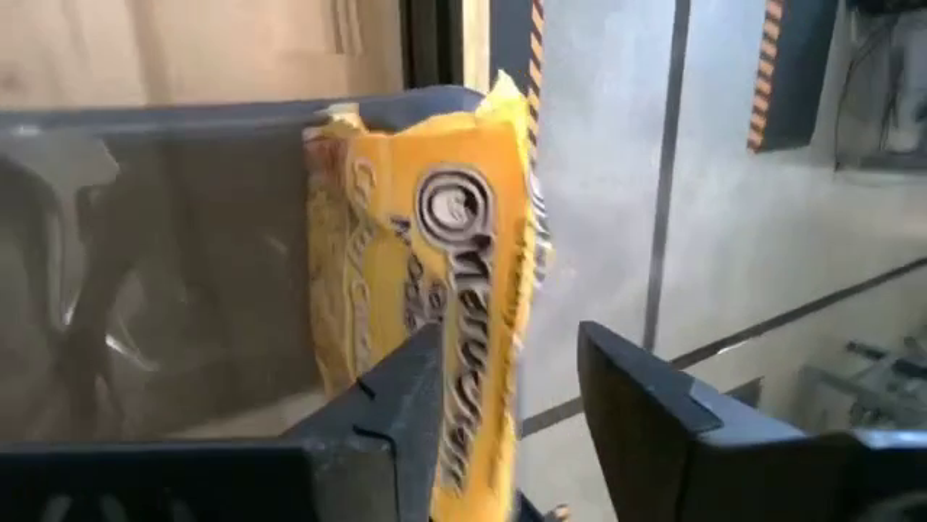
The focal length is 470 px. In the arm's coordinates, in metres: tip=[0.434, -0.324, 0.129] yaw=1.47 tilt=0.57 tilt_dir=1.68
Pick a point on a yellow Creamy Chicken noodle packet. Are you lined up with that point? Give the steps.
Yellow Creamy Chicken noodle packet: pixel (429, 247)
Spot straight below the gripper: (485, 321)
Error right in the image ≈ -0.008 m
Error up in the image ≈ 0.017 m
Image right, in the arm's axes = (cos(yaw), sin(yaw)) = (cos(1.47), sin(1.47)) = (0.101, 0.995)
Image up, in the arm's axes = (-sin(yaw), cos(yaw)) = (-0.995, 0.101)
Move = error right · image right + error up · image up = -0.008 · (0.101, 0.995) + 0.017 · (-0.995, 0.101) = (-0.018, -0.006) m
New position = tip + move = (0.434, -0.324) + (-0.018, -0.006) = (0.416, -0.330) m
Length of the move = √((-0.018)² + (-0.006)²) = 0.019 m
Lined up (within 0.02 m)? 0.019 < 0.02, so yes
